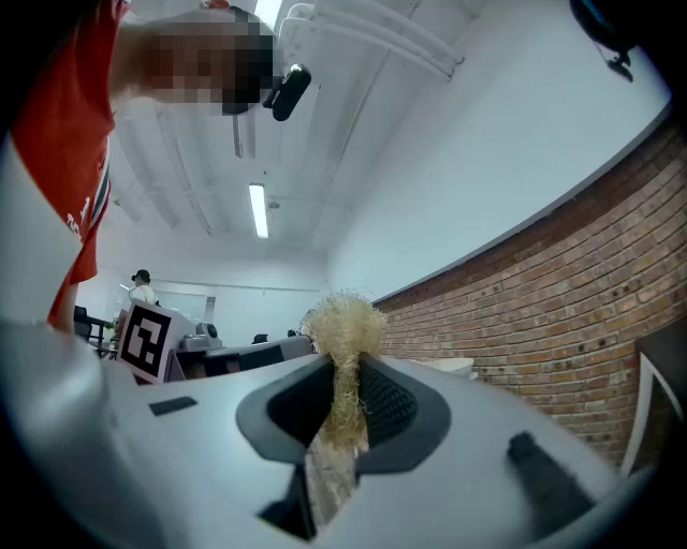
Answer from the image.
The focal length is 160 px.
1. The point at (274,178) — depth?
The distance from the camera to the point at (274,178) is 215 centimeters.
2. The point at (196,235) — depth?
The distance from the camera to the point at (196,235) is 304 centimeters.
3. The point at (353,235) — depth?
The distance from the camera to the point at (353,235) is 251 centimeters.
4. The point at (425,272) — depth?
The distance from the camera to the point at (425,272) is 114 centimeters.
5. The point at (259,168) — depth?
The distance from the camera to the point at (259,168) is 199 centimeters.
